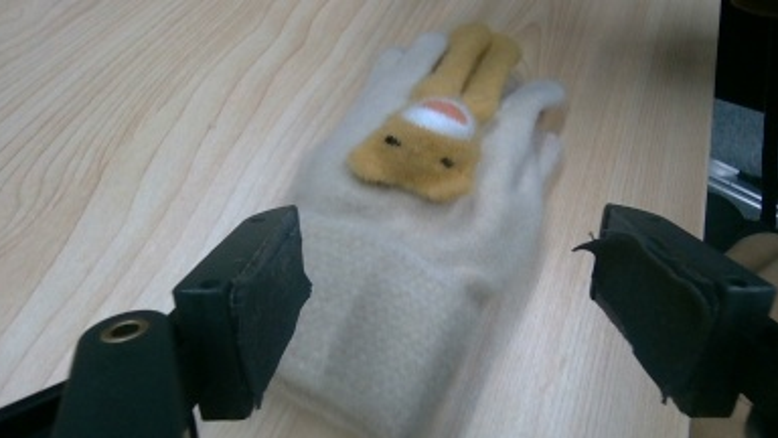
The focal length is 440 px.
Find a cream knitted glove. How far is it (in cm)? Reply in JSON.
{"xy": [412, 258], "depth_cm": 13.9}
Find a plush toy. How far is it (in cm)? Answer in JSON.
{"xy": [418, 157], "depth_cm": 14.4}
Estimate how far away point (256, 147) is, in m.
0.200
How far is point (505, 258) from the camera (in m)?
0.156
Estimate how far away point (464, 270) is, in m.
0.144
